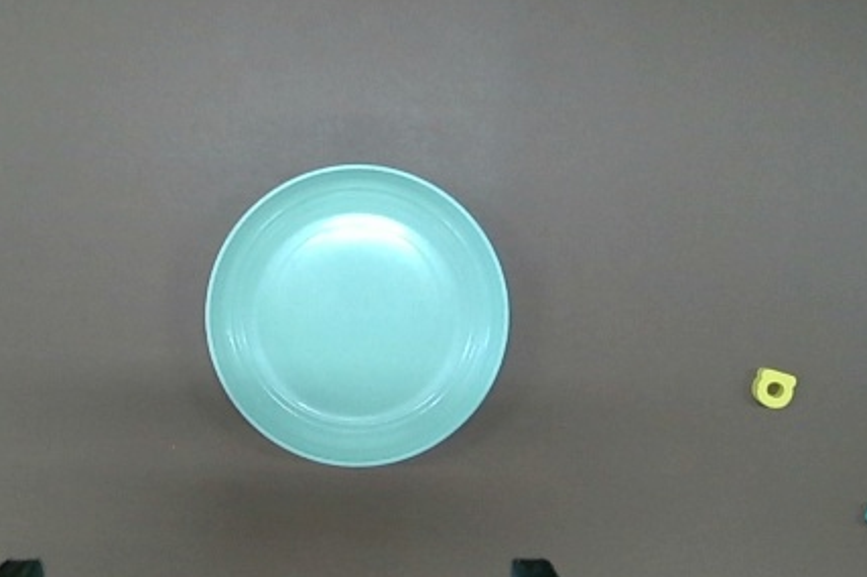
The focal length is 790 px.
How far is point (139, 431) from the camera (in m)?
0.55
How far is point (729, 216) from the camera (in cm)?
52.9
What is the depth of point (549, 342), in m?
0.54
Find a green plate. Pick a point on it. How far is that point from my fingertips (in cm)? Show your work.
Where the fingertips would meet: at (279, 576), depth ~ 16.4 cm
Green plate: at (358, 315), depth ~ 53.4 cm
Forward = object depth - fingertip depth = 53.4 - 16.4 = 37.0 cm
Right of the fingertips ~ 3.0 cm
Down from the fingertips ~ -3.7 cm
Distance = sqrt(forward**2 + right**2 + down**2) = sqrt(37.0**2 + 3.0**2 + (-3.7)**2) = 37.3 cm
